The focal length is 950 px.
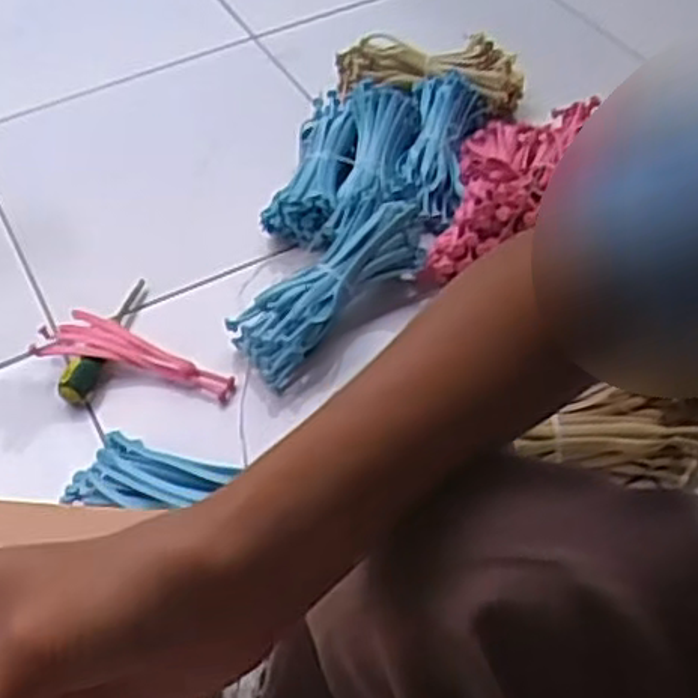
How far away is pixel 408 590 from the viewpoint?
31.1cm

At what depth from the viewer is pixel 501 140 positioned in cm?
97.7

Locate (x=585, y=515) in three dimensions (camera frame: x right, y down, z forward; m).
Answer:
(0.087, 0.061, 0.349)

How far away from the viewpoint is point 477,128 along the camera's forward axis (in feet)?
3.39

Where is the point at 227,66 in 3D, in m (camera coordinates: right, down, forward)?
(-0.153, -0.355, 1.186)

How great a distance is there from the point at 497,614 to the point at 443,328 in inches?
3.90

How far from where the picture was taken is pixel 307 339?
2.736 feet

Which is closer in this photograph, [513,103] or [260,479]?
[260,479]

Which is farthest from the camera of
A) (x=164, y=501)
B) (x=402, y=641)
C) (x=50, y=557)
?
(x=164, y=501)

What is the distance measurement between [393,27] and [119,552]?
1127mm

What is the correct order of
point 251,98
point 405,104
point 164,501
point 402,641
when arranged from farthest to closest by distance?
1. point 251,98
2. point 405,104
3. point 164,501
4. point 402,641

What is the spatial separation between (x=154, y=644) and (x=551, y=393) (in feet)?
0.59

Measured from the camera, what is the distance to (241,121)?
1.28 metres

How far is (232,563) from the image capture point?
0.847 ft

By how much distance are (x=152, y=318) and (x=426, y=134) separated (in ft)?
1.12

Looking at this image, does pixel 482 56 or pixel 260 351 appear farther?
pixel 482 56

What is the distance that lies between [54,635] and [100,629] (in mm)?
11

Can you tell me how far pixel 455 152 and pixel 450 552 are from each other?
74.1 cm

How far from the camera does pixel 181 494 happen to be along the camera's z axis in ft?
2.52

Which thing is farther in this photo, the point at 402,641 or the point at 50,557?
the point at 402,641

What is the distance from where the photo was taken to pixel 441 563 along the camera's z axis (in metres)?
0.32

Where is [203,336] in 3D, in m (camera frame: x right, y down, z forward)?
(-0.143, -0.013, 0.929)

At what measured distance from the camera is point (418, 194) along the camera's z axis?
3.090ft
